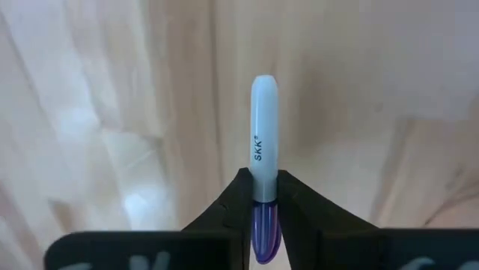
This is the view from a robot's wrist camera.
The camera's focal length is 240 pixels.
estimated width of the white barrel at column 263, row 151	1.0 centimetres
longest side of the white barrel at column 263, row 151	4.8 centimetres
